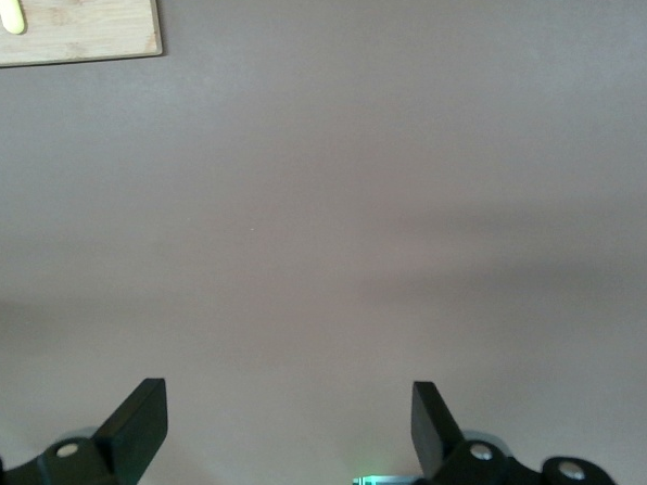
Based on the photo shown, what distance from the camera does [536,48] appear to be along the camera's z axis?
0.484 m

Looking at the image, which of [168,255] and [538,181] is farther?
[168,255]

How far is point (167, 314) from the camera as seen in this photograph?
59.1 centimetres

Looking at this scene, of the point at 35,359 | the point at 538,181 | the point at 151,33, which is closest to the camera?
the point at 151,33

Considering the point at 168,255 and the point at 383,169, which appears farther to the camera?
the point at 168,255

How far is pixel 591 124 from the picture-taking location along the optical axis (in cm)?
50.7

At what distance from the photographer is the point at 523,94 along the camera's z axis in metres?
0.499

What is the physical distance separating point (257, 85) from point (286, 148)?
8.2 centimetres

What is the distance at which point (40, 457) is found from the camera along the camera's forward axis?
0.356 feet

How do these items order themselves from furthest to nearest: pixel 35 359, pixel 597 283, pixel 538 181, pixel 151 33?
pixel 35 359 > pixel 597 283 > pixel 538 181 > pixel 151 33

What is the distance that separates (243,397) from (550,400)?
453 millimetres

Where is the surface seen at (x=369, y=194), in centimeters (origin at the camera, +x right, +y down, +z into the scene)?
(5.9, -6.1, 53.8)

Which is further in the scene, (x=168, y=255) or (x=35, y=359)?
(x=35, y=359)

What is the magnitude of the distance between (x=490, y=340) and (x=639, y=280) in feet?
0.694

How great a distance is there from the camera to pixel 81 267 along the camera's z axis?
0.574 metres

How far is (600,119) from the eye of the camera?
0.505 meters

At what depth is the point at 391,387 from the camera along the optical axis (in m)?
0.616

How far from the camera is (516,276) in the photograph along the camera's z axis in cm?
56.4

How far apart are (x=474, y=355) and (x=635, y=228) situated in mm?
267

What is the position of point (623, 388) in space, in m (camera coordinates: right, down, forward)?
(0.435, 0.213, 0.608)

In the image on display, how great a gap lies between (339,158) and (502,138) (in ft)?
0.662

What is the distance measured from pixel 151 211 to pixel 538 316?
544 millimetres

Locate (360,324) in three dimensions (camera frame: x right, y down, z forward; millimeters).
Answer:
(52, 115, 589)
